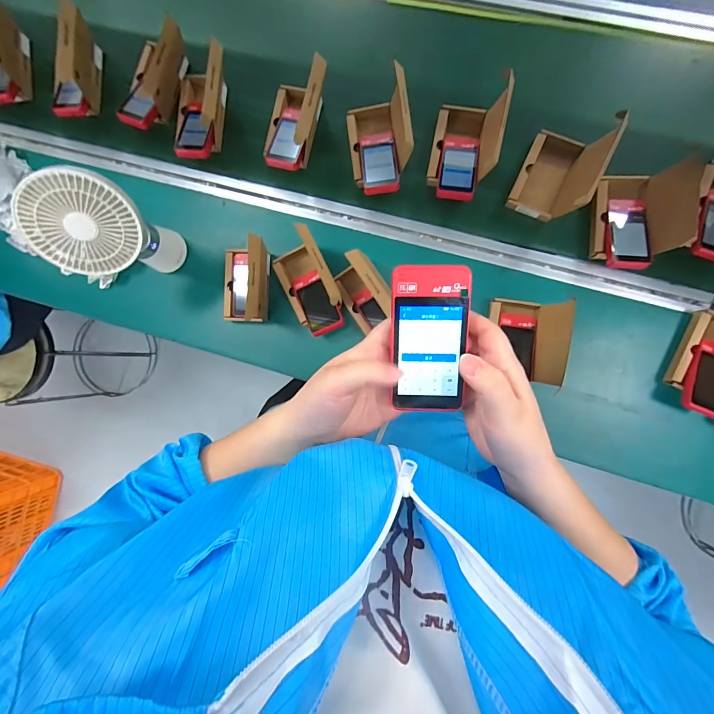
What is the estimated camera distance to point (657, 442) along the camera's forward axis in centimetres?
62.1

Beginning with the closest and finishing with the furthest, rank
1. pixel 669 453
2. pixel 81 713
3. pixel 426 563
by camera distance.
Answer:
pixel 81 713 < pixel 426 563 < pixel 669 453

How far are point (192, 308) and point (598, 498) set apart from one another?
2.636 m

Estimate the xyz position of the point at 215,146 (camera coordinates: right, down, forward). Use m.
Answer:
(-0.285, -0.425, 0.726)

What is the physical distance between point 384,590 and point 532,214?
2.164ft

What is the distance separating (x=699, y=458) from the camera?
1.983 ft

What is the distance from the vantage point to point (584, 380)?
2.107ft

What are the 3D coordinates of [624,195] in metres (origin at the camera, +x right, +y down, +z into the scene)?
(0.503, -0.303, 0.676)

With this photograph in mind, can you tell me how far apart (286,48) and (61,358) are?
132.8 centimetres

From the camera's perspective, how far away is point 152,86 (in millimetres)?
674

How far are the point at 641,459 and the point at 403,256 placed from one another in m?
0.555

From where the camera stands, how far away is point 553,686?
0.504 ft

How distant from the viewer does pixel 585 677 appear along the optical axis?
151mm

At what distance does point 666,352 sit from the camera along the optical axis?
627mm

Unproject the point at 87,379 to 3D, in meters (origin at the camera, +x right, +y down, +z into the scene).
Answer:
(-1.140, 0.095, 1.521)

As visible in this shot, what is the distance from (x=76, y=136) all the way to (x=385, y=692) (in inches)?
42.42

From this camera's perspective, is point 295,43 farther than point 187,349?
No

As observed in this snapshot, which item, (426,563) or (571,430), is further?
(571,430)

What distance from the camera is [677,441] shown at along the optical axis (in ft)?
2.014

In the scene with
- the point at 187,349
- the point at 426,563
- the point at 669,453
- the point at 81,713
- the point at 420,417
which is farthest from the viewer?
the point at 187,349

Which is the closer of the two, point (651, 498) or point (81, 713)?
point (81, 713)

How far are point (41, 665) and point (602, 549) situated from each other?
15.06 inches

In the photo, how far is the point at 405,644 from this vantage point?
0.647 feet
